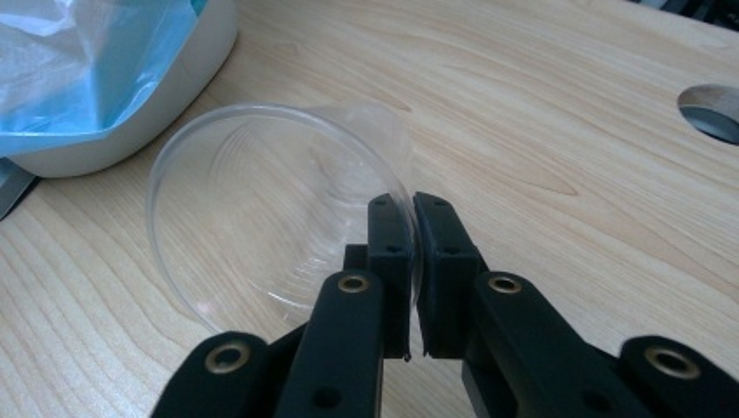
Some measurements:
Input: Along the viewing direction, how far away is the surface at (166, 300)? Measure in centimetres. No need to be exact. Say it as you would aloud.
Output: Sixteen centimetres.
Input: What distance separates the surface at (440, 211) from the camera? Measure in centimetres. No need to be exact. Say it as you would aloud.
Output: Ten centimetres.
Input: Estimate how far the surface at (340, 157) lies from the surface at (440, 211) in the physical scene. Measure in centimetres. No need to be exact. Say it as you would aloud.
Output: Ten centimetres.
